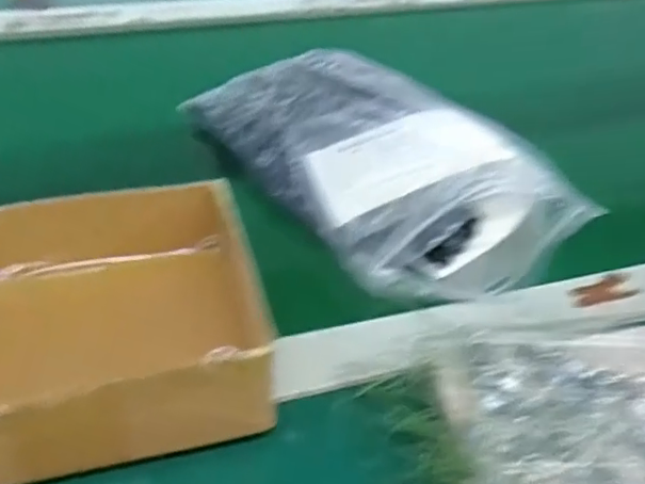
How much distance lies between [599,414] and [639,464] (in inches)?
1.15

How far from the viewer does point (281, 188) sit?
471 millimetres

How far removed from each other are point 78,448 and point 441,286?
24.2cm

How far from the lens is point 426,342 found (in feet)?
1.197

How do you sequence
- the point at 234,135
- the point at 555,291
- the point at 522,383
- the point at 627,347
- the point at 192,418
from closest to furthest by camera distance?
the point at 192,418, the point at 522,383, the point at 627,347, the point at 555,291, the point at 234,135

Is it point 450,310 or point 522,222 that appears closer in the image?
point 450,310

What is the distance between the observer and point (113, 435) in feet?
0.982

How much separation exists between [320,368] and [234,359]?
0.293ft

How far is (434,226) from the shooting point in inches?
15.19

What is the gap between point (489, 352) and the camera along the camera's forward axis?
359 millimetres

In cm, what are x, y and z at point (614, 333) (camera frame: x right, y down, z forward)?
(18.0, 5.6, 39.4)

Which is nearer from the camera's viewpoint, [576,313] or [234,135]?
[576,313]

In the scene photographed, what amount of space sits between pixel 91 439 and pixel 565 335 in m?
0.274

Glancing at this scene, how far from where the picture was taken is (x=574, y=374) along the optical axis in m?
0.351

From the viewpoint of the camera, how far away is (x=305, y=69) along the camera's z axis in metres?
0.518

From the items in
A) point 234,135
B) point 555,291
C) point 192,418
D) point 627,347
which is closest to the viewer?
point 192,418

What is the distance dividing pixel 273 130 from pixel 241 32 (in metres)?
0.282

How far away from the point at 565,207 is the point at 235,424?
11.16 inches

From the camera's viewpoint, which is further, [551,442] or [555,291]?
[555,291]

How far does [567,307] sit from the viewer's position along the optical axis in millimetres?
420

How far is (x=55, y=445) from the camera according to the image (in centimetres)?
29.4

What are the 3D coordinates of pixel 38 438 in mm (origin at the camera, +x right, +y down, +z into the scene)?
(-128, 88, 288)

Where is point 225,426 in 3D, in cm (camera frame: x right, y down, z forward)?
(-4.8, 9.1, 31.6)
